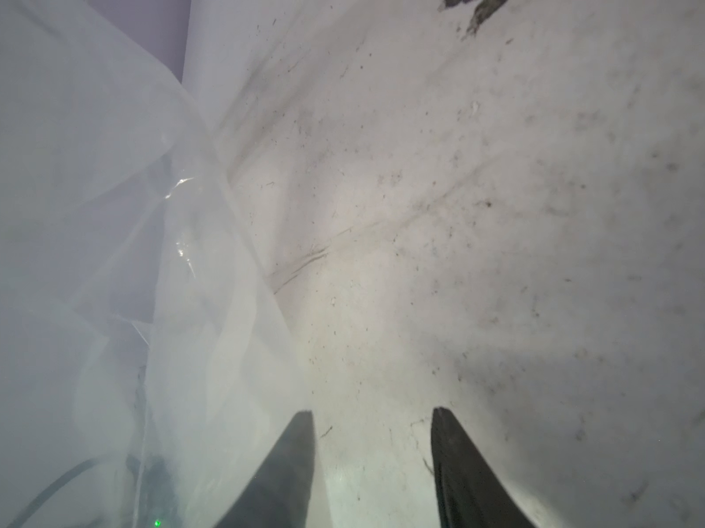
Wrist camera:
Question: Depth-wise, the point at (290, 71) or the point at (358, 470): which comes first?
Answer: the point at (358, 470)

Question: Give an estimate of the distance between the point at (597, 89) and the point at (266, 46). I need it in inches.
Answer: 10.2 in

Question: Depth-wise, the point at (266, 46) or the point at (631, 212): which comes first?
Answer: the point at (631, 212)

Question: Is it more than 2.4 in from the camera to the point at (598, 313)? Answer yes or no.
Answer: yes

Question: depth from camera for the point at (597, 89)
I need it in inches.
Answer: 3.3 in

Question: how far away is the point at (598, 313) from the point at (631, 212)
I need it in inches.
Answer: 1.1 in

Question: Depth reading at the point at (257, 180)? I need it in inches.
Answer: 9.9 in

Question: If you stretched a string from the point at (358, 470) straight to the point at (290, 71), how long would it be? I need it in inches.
Answer: 9.7 in

